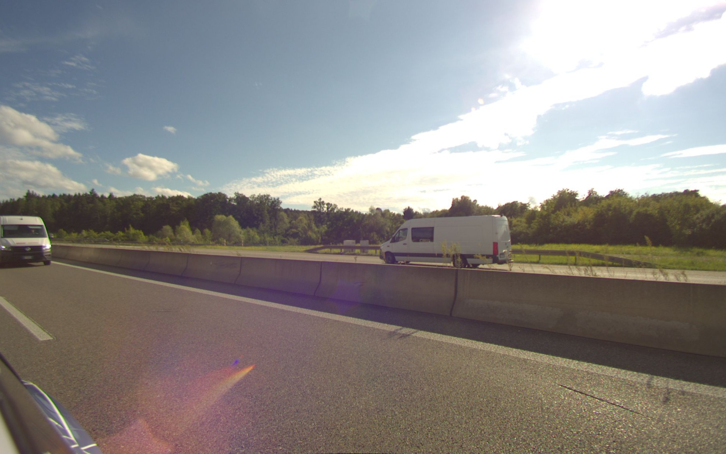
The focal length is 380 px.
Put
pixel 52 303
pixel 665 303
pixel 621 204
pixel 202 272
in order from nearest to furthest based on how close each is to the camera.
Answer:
1. pixel 665 303
2. pixel 52 303
3. pixel 202 272
4. pixel 621 204

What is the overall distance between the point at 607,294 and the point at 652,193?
4885 cm

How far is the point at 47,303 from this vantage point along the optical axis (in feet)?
27.1

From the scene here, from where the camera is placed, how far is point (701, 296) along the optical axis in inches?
178

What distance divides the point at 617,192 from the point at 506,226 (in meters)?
38.4

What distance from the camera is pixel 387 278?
7618 mm

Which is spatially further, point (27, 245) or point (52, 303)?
point (27, 245)

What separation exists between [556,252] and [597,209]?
3705 centimetres

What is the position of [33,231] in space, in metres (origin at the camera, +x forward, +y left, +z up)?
(21.41, 18.39, -0.31)

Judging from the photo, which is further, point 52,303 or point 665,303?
point 52,303

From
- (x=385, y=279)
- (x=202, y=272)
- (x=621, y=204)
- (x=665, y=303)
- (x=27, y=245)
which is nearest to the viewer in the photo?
(x=665, y=303)

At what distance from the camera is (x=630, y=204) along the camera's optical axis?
43408 millimetres

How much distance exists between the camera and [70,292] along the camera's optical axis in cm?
993

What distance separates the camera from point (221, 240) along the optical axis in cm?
7165

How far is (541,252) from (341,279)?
11.2 metres

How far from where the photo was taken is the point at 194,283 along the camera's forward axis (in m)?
11.3

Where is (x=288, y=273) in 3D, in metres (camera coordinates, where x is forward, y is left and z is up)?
(9.71, 1.77, -1.20)

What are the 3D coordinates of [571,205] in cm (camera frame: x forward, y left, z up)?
(5802, -3292, 305)

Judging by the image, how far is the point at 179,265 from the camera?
13.8 meters

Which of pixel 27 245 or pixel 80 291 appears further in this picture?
pixel 27 245

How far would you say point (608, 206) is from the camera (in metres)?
43.3

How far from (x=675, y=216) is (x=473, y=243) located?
27.4m

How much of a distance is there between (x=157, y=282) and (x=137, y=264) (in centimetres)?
576
